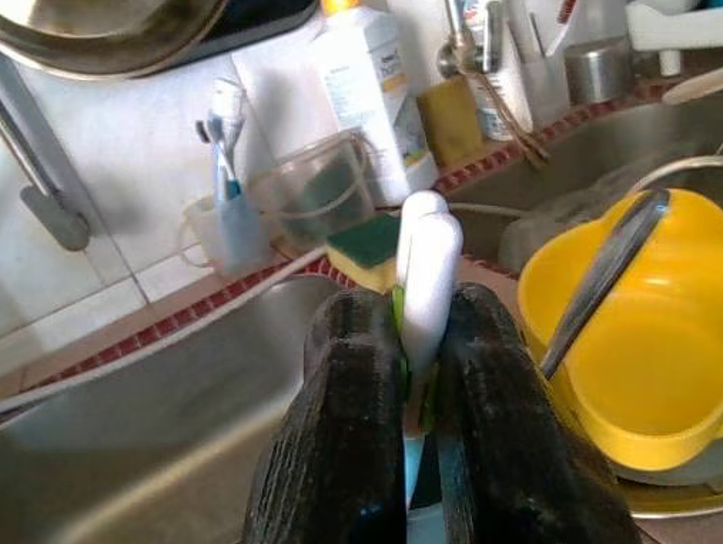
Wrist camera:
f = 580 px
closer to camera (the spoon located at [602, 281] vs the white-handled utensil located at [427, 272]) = the white-handled utensil
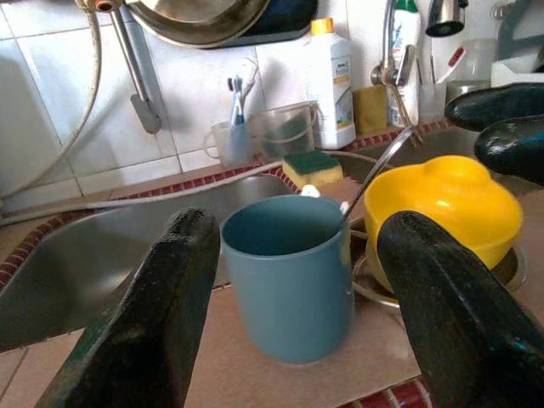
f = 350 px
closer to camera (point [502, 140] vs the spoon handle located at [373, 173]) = point [502, 140]
